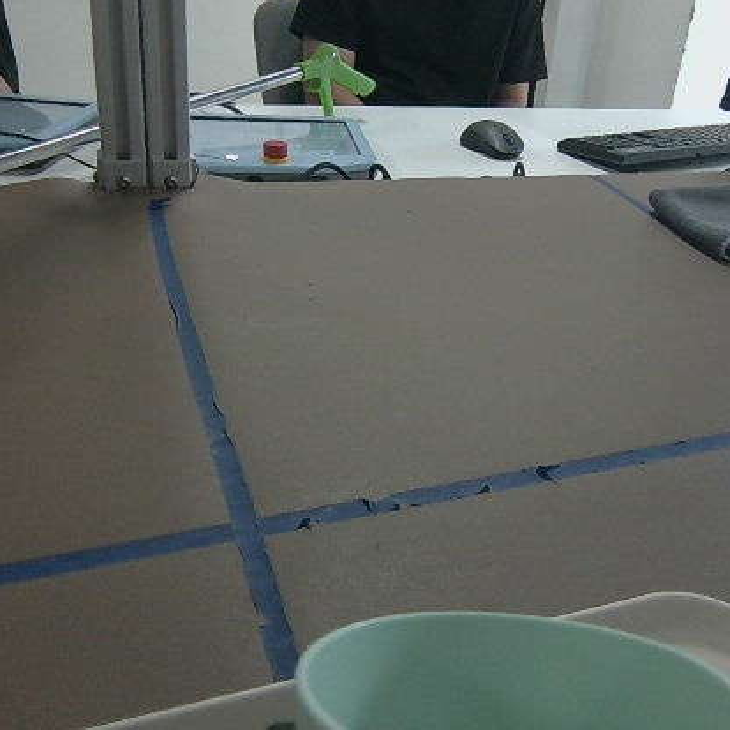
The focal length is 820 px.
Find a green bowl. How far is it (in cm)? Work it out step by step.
Position in the image: (417, 669)
Endpoints: (297, 670), (715, 670)
Size in the image = 715 − 297 = 418 px
Physical size ≈ 9.1 cm
Depth = focal length × physical size / size in the image = 820 × 9.1 / 418 = 17.9 cm
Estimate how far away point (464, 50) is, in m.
1.619
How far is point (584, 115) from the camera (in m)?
1.542
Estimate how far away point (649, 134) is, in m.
1.329
